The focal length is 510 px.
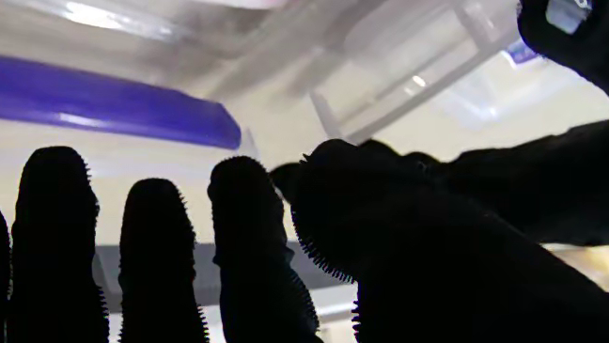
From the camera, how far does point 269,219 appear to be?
12.0cm

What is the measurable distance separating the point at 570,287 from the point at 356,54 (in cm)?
25.0

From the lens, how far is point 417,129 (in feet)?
1.413

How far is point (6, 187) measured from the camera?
0.297 metres

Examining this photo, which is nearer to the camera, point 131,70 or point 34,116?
point 34,116

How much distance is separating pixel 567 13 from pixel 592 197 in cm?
6.4

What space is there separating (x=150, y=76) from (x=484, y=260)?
0.210 meters

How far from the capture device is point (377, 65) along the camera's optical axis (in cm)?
32.5

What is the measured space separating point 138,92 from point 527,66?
0.915ft

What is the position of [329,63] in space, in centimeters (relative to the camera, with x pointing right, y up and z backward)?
(1.2, 6.1, -30.2)

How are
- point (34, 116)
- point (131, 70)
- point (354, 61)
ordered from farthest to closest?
point (354, 61), point (131, 70), point (34, 116)

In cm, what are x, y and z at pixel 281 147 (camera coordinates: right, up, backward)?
(-1.8, 1.8, -37.9)

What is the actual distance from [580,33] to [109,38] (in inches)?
6.59

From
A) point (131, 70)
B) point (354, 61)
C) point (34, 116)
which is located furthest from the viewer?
point (354, 61)

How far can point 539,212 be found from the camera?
0.193 m

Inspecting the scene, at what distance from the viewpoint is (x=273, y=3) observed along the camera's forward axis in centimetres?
22.5

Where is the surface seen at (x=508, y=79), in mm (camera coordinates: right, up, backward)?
(136, 63, -393)

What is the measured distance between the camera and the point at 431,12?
0.946ft

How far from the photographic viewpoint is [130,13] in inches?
8.01

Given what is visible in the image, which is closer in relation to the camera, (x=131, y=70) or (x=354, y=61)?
(x=131, y=70)

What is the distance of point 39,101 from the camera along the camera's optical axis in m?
0.165

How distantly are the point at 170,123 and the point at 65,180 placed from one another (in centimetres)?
10.5
